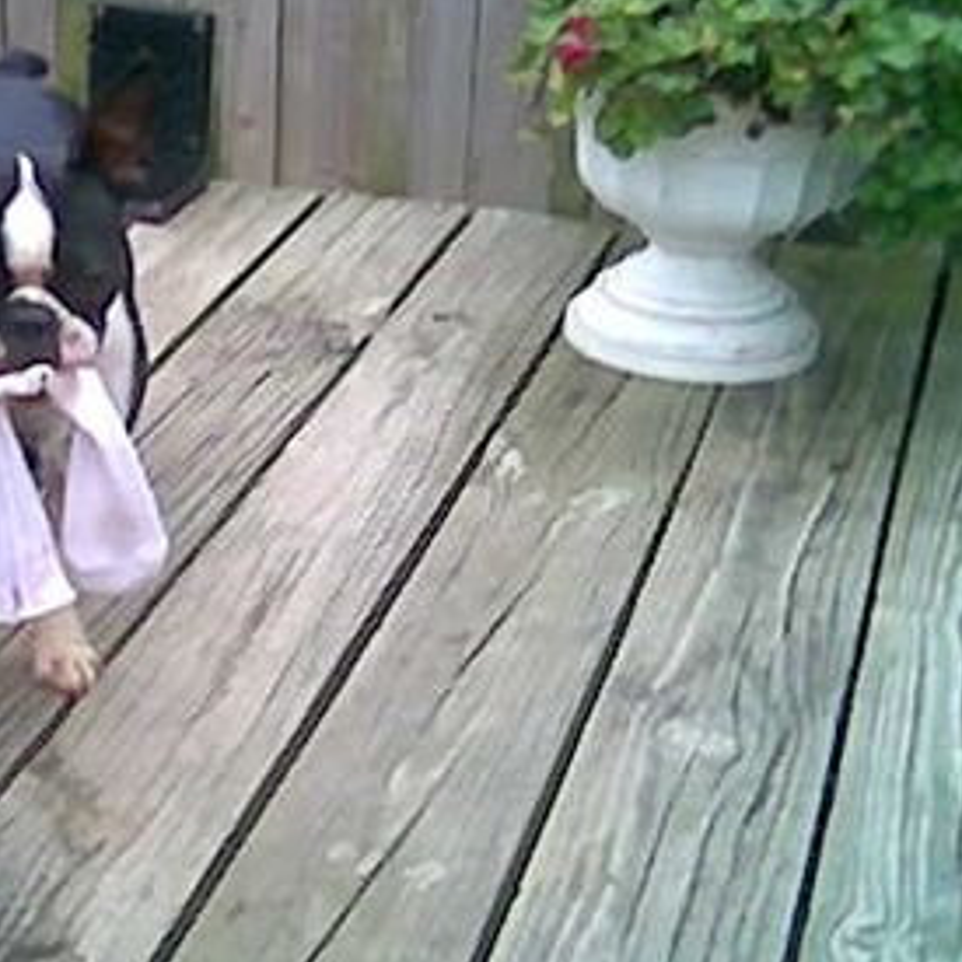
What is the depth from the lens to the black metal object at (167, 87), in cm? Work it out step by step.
Opposite edges: (150, 4), (149, 221)
Real size parallel to the image plane ~ 32.2 cm
Size in the image = sqrt((150 - 149)**2 + (221 - 4)**2) = 217 px
Focal length ~ 2340 px
Depth = focal length * real size / size in the image = 2340 * 32.2 / 217 = 347.2 cm
